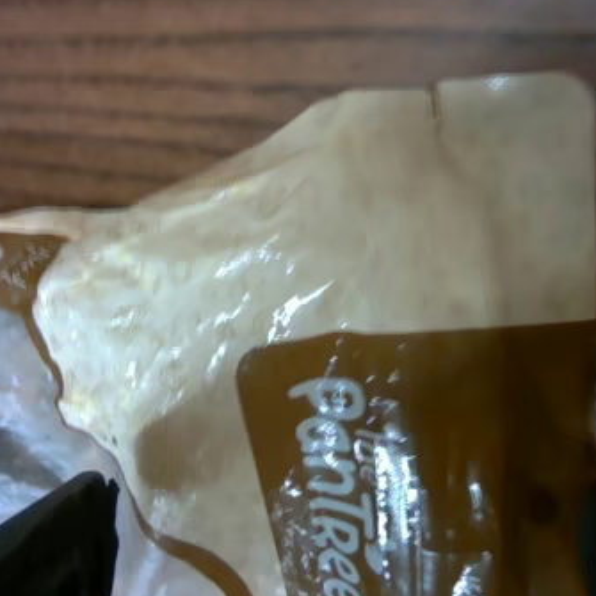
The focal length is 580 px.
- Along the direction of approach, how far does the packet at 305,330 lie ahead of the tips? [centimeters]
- 3.2 centimeters
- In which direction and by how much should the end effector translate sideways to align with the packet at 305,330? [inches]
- left: 0.5 inches
